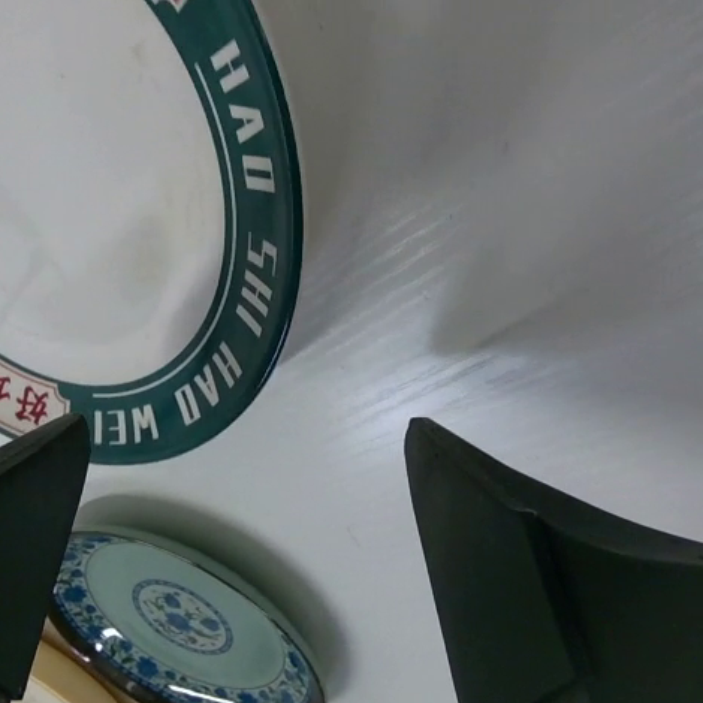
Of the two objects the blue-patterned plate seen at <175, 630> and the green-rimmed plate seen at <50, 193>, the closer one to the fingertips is the green-rimmed plate.
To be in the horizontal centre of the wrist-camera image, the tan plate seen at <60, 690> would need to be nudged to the right.
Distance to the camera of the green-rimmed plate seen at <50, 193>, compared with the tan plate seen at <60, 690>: closer.
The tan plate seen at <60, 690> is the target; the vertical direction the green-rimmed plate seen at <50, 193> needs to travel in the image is down.
